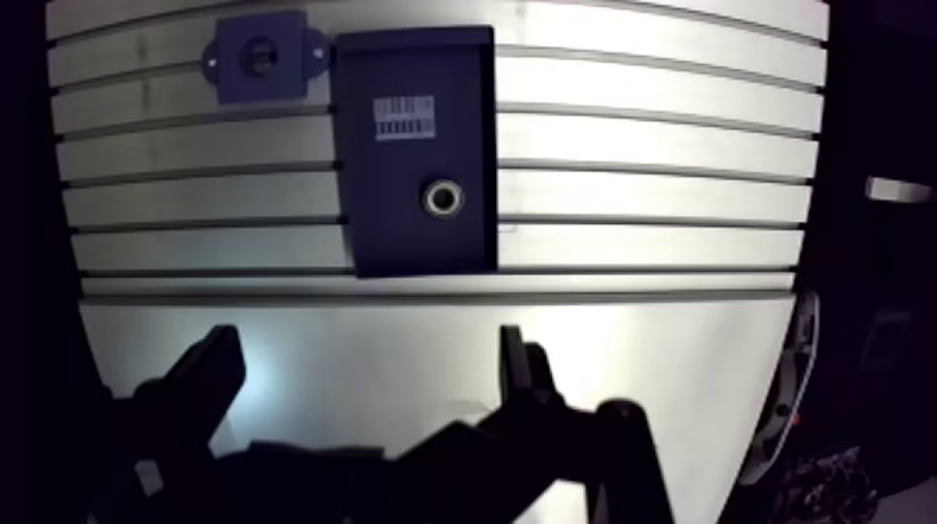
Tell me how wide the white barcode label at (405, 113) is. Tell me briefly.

Around 4.9 centimetres, I'd say.

